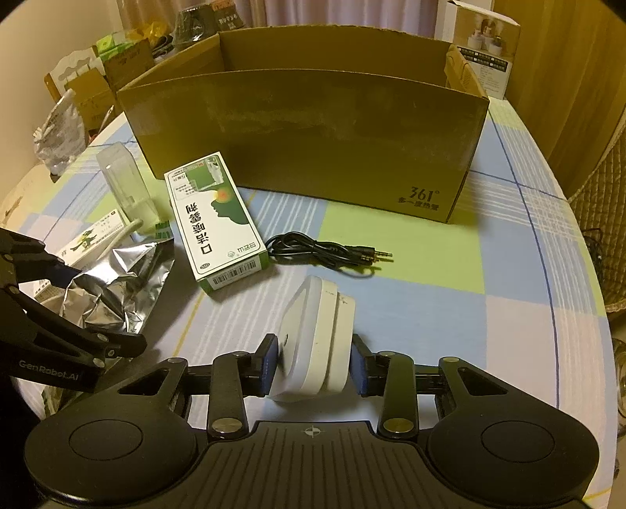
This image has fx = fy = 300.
How wide is the green-white medicine box located at (215, 218) where the fingers would close on it? Answer: It's about 5.2 cm across.
Point to an open cardboard box, then give the depth in centimetres. Answer: (305, 137), 20.9 cm
At which pixel can you see the checked cloth, and how far away, in centimetres? Answer: (469, 312), 20.2 cm
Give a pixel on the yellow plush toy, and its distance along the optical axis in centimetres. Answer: There isn't a yellow plush toy in this view.
